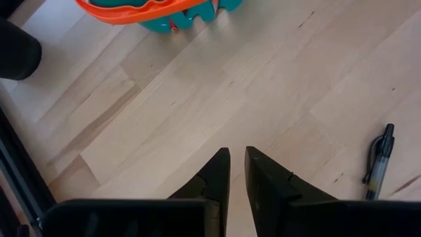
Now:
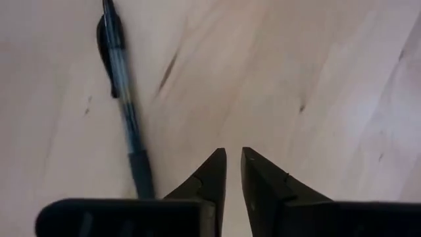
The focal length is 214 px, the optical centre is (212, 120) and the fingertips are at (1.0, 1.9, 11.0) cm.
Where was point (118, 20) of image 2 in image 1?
[393, 140]
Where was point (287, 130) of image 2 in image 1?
out of view
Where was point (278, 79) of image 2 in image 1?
out of view
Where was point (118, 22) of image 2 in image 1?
[392, 142]
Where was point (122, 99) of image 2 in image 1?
[371, 187]
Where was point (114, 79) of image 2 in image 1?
[371, 173]
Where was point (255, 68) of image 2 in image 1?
out of view
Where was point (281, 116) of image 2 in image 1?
out of view
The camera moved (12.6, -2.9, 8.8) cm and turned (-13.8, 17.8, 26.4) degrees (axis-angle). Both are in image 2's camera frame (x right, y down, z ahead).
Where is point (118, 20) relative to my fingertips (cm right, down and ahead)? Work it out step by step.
Match in image 1: (393, 140)
Lens distortion: small
Without the rotation = (393, 140) rotated by (13.8, -17.8, -26.4) degrees = (288, 32)
Parallax in x = 288 - 118 = 170 px
Pixels from centre = 288 - 212 = 76 px
Depth = (focal length × move right - pixels from centre × move ahead) / parallax = (214 × 12.6 - 76 × 8.8) / 170 = (2696.4 - 668.8) / 170 = 2027.6 / 170 = 11.9 cm
Right of the camera ≈ -5.3 cm
Down from the camera ≈ -5.7 cm
From the fingertips = (right, down, depth) - fingertips = (-5.3, -5.7, 11.9) - (1.0, 1.9, 11.0) = (-6.3, -7.6, 0.9) cm
Would the fingertips close on that exact spot? no
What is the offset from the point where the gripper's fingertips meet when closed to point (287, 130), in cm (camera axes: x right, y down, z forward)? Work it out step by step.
Match in image 1: out of view, so can't triangulate
Estimated depth ≈ 13.9 cm
Right of the camera = (x - centre x) × depth / focal length = (287 - 212) × 13.9 / 214 = 4.9 cm
Down from the camera = (y - centre y) × depth / focal length = (130 - 120) × 13.9 / 214 = 0.6 cm
From the fingertips = (right, down, depth) - fingertips = (4.9, 0.6, 13.9) - (1.0, 1.9, 11.0) = (3.9, -1.3, 2.9) cm
Would the fingertips close on that exact spot? no
